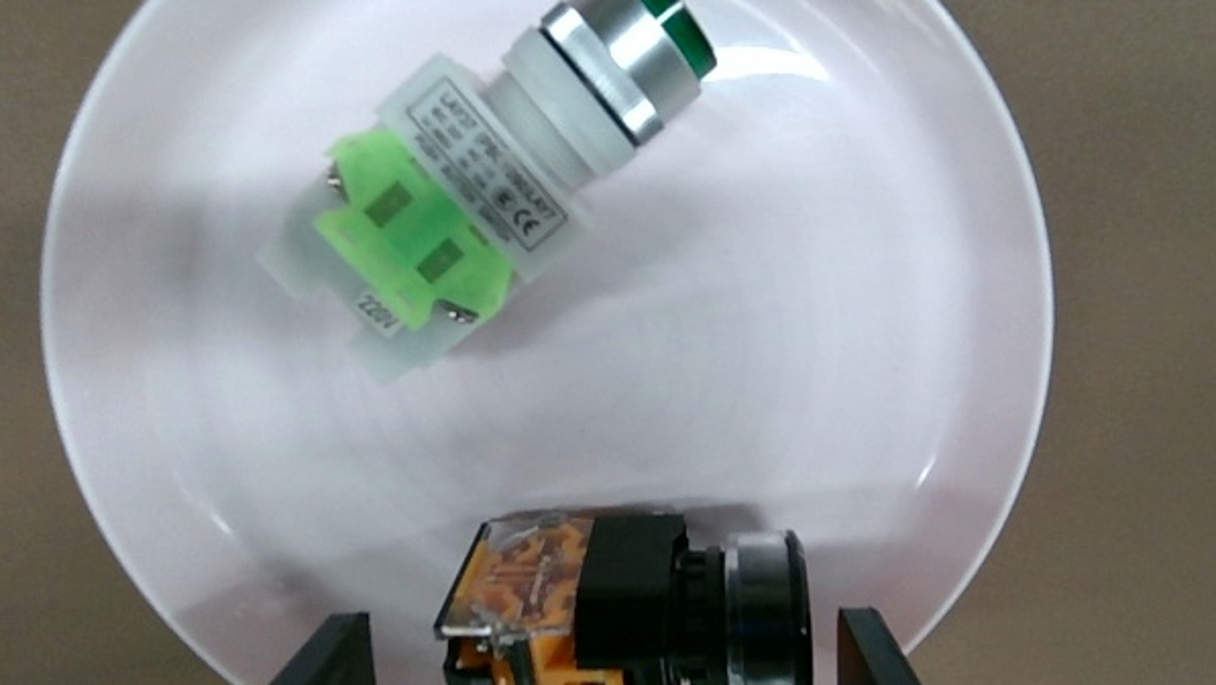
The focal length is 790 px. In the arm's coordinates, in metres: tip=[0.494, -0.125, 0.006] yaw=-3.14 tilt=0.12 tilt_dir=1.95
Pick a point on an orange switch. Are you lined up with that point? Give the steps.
Orange switch: at (622, 628)
Spot straight below the gripper: (604, 624)
Gap right in the image ≈ 0.004 m
Gap up in the image ≈ 0.013 m
Image right, in the arm's axes = (cos(yaw), sin(yaw)) = (cos(-3.14), sin(-3.14)) = (-1.000, -0.002)
Image up, in the arm's axes = (-sin(yaw), cos(yaw)) = (0.002, -1.000)
Move = gap right * image right + gap up * image up = 0.004 * (-1.000, -0.002) + 0.013 * (0.002, -1.000) = (-0.004, -0.013) m
Target = tip + move = (0.494, -0.125) + (-0.004, -0.013) = (0.490, -0.138) m
Distance to move = sqrt((-0.004)^2 + (-0.013)^2) = 0.014 m
Lined up (within 0.02 m)? 0.014 < 0.02, so yes
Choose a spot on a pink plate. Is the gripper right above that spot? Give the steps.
Pink plate: at (917, 253)
Spot straight below the gripper: (604, 624)
Gap right in the image ≈ 0.064 m
Gap up in the image ≈ 0.076 m
Image right, in the arm's axes = (cos(yaw), sin(yaw)) = (cos(-3.14), sin(-3.14)) = (-1.000, -0.002)
Image up, in the arm's axes = (-sin(yaw), cos(yaw)) = (0.002, -1.000)
Move = gap right * image right + gap up * image up = 0.064 * (-1.000, -0.002) + 0.076 * (0.002, -1.000) = (-0.064, -0.076) m
Target = tip + move = (0.494, -0.125) + (-0.064, -0.076) = (0.430, -0.201) m
Distance to move = sqrt((-0.064)^2 + (-0.076)^2) = 0.099 m
Lined up (within 0.02 m)? 0.099 >= 0.02, so no
